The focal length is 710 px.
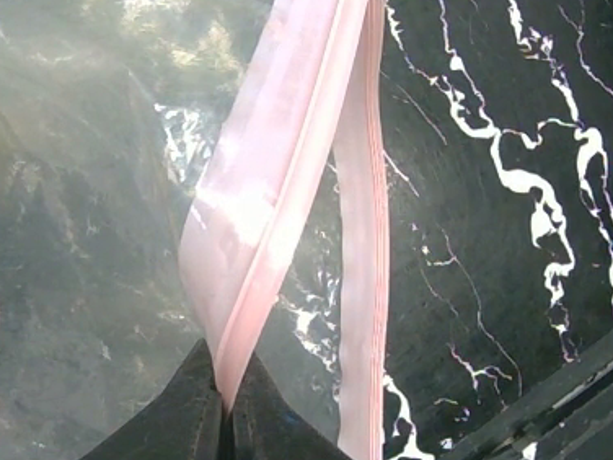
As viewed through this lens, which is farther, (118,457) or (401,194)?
(401,194)

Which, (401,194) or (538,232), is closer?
(401,194)

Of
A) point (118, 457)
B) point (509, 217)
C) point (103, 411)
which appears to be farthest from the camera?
point (509, 217)

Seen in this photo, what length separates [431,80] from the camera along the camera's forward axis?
359mm

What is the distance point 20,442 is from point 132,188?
12.4 centimetres

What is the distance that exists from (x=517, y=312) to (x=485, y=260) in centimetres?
3.6

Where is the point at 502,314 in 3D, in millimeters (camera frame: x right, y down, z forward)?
(104, 45, 386)

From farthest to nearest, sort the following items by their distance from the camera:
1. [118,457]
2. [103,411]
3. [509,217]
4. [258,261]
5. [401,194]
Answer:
1. [509,217]
2. [401,194]
3. [103,411]
4. [258,261]
5. [118,457]

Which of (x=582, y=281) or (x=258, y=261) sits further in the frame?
(x=582, y=281)

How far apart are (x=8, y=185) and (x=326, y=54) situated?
205 mm

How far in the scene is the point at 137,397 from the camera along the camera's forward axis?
0.318 meters

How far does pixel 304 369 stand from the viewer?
0.352 meters

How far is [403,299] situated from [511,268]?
0.211 feet

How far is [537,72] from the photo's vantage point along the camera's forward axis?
38.0 cm

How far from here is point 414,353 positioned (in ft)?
1.212

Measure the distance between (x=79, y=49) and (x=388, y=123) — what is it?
5.89 inches

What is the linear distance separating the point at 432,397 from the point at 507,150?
13.4 cm

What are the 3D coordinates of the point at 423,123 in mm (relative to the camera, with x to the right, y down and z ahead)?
(56, -52, 360)

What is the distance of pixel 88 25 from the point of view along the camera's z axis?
0.295 meters

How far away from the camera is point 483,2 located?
0.366 meters

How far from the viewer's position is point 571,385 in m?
0.408

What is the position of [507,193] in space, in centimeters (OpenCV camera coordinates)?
(10.3, -1.8, 38.0)

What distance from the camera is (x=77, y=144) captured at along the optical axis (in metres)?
0.297
